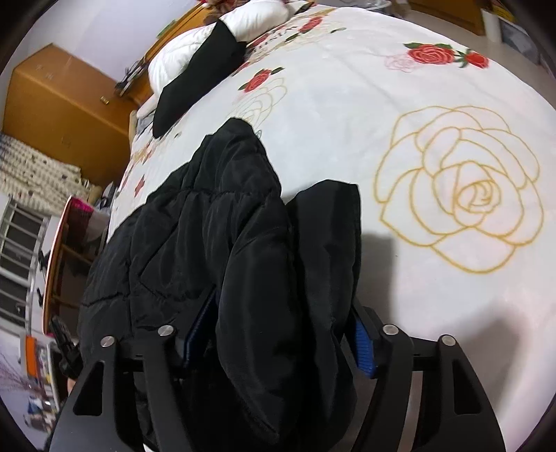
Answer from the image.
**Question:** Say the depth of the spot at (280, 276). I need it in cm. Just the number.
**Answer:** 8.4

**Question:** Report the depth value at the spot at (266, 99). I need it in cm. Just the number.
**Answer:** 36.0

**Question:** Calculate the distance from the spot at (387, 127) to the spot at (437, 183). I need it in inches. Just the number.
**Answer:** 3.5

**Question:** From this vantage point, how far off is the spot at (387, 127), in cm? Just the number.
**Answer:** 18.7

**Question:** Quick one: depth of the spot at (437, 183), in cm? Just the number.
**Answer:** 13.6

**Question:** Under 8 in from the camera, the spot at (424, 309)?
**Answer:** Yep.

